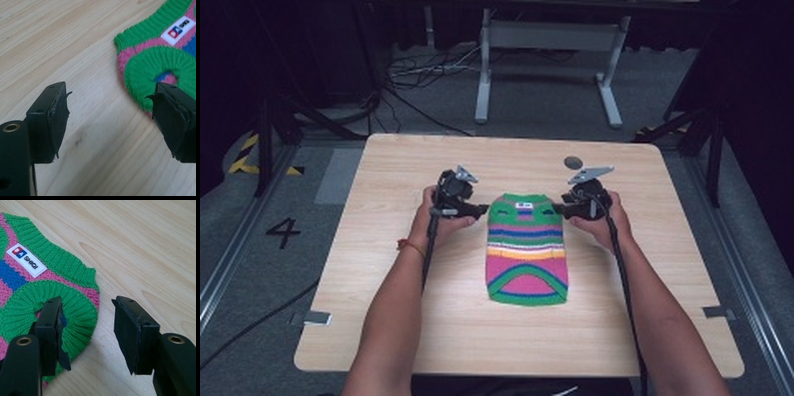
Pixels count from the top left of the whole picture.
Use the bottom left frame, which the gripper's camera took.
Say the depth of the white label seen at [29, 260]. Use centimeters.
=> The depth is 14.8 centimeters.
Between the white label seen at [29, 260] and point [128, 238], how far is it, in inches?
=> roughly 4.1 inches
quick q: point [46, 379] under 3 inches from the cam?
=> No
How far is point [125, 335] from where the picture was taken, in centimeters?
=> Roughly 8.7 centimeters.
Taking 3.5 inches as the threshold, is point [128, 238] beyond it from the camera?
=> Yes
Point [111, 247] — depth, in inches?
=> Somewhere near 7.1 inches.
